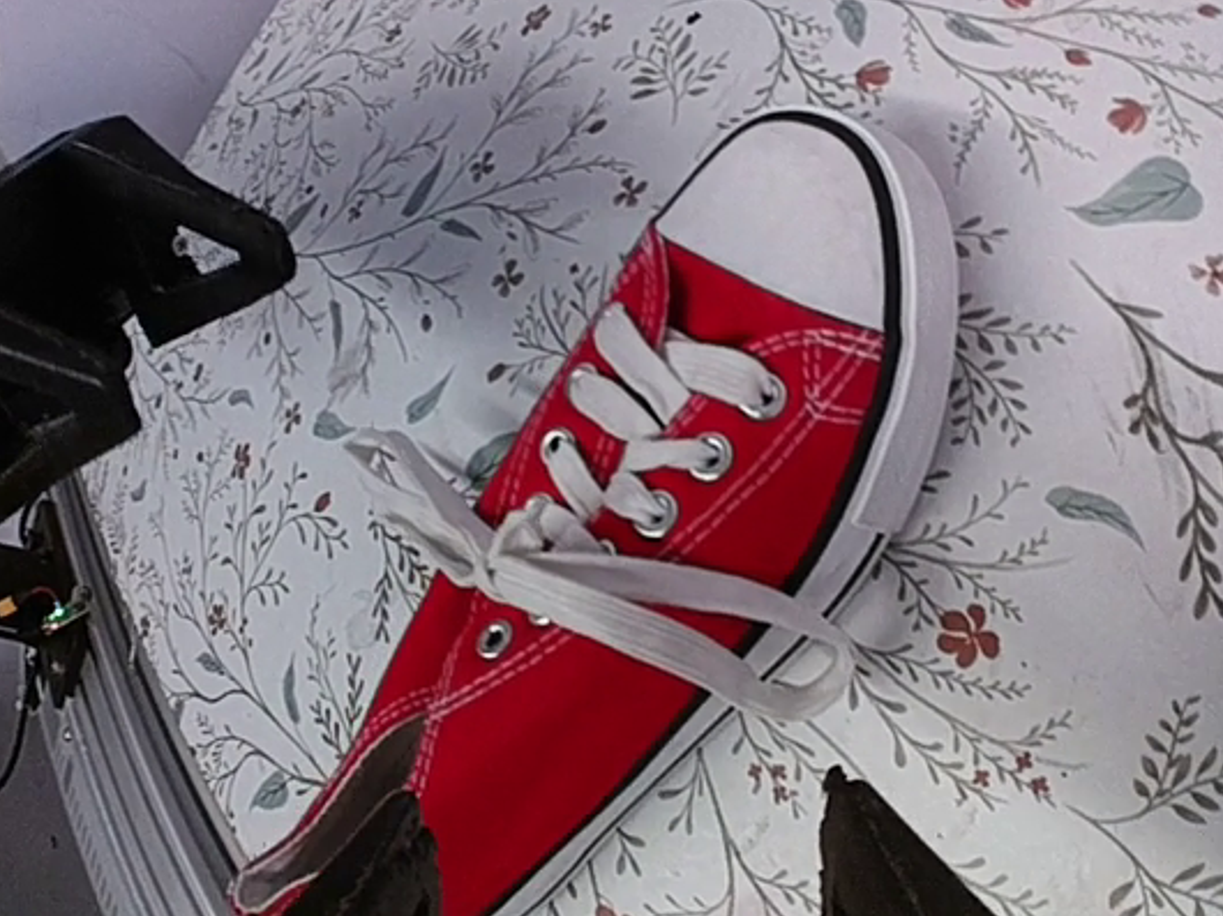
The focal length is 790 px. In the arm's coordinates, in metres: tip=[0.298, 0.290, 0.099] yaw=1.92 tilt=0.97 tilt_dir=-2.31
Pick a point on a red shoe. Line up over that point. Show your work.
Red shoe: pixel (702, 485)
Where the gripper would land: (851, 768)
Offset right in the image ≈ -0.010 m
Offset up in the image ≈ 0.060 m
Image right, in the arm's axes = (cos(yaw), sin(yaw)) = (cos(1.92), sin(1.92)) = (-0.342, 0.940)
Image up, in the arm's axes = (-sin(yaw), cos(yaw)) = (-0.940, -0.342)
Move = offset right * image right + offset up * image up = -0.010 * (-0.342, 0.940) + 0.060 * (-0.940, -0.342) = (-0.053, -0.030) m
Target = tip + move = (0.298, 0.290) + (-0.053, -0.030) = (0.245, 0.260) m
Distance to move = sqrt((-0.053)^2 + (-0.030)^2) = 0.061 m
Lined up already (within 0.02 m)? 0.061 >= 0.02, so no
